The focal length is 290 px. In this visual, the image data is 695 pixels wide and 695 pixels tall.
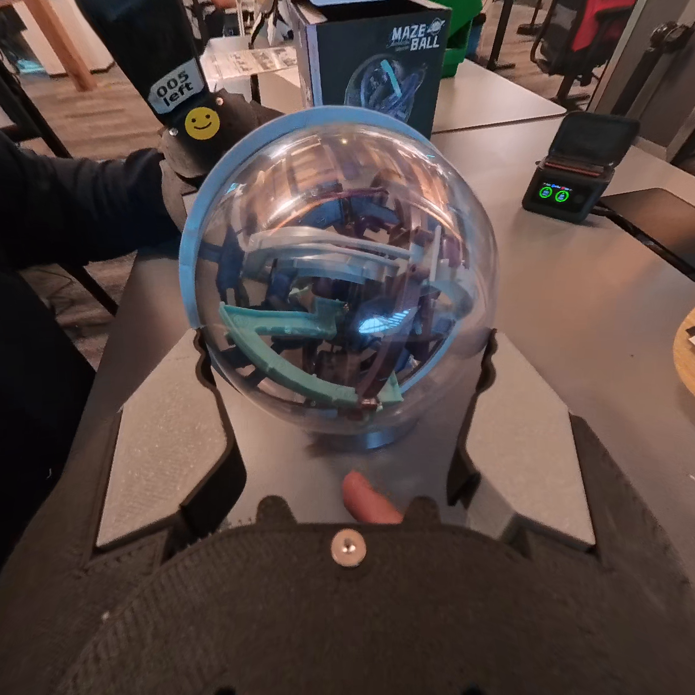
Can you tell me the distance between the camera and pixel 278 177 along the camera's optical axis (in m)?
0.113

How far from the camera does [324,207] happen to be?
0.365 feet

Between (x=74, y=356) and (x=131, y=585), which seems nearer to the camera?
(x=131, y=585)

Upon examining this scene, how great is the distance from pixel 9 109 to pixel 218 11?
298.0 cm

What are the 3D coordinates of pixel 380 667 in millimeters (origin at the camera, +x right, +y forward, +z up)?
(4, 38, -42)

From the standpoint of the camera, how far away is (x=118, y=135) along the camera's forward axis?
8.925 ft

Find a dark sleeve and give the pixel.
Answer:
(75, 203)

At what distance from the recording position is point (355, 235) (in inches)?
4.36

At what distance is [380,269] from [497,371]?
54 millimetres

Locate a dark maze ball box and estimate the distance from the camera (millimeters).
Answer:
(376, 64), 359 millimeters

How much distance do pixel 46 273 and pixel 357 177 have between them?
221.4cm

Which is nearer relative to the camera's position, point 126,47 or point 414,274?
point 414,274

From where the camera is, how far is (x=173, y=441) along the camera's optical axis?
7.3 cm

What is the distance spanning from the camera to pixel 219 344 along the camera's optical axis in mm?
120

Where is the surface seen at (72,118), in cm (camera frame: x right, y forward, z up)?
(-289.6, 306.7, 240.8)

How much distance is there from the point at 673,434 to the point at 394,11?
51.9cm

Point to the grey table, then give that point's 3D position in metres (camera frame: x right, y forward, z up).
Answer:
(564,338), at (0.194, 0.261, 0.008)

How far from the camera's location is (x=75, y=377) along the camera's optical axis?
266 mm

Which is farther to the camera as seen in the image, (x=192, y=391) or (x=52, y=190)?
(x=52, y=190)

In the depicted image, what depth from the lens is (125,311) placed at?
304 mm
